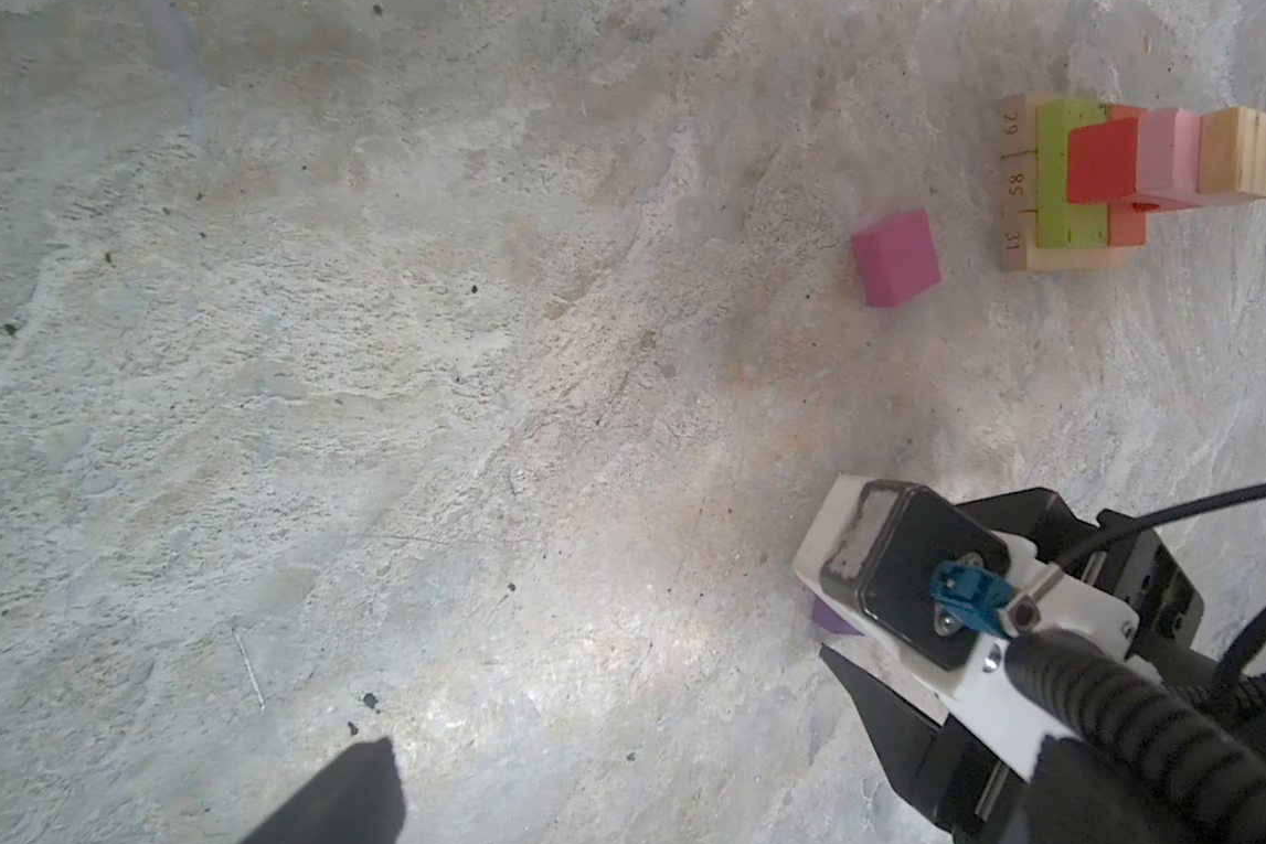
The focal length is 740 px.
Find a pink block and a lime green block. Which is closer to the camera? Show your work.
Pink block: pixel (896, 248), depth ≈ 29.8 cm
Lime green block: pixel (1073, 225), depth ≈ 32.8 cm
Compare the depths: 29.8 < 32.8
Answer: pink block
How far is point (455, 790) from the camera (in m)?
0.237
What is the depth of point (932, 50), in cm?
32.1
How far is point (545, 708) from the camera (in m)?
0.251
